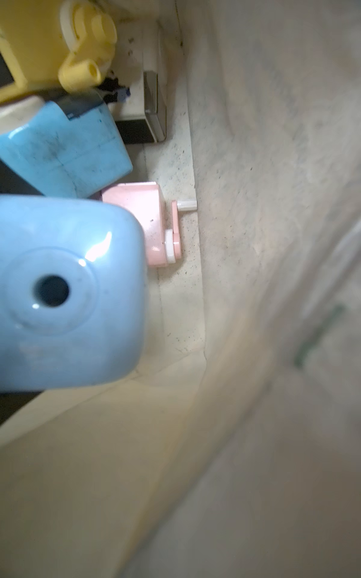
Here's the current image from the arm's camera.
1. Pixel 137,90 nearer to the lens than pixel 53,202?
no
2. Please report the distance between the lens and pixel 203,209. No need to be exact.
approx. 20 cm
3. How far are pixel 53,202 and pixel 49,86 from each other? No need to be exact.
approx. 15 cm
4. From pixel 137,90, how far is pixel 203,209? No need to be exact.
approx. 11 cm
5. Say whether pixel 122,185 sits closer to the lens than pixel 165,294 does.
yes
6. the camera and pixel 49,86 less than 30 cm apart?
yes
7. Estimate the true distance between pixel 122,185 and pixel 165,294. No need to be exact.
approx. 12 cm
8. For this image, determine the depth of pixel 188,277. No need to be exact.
approx. 22 cm
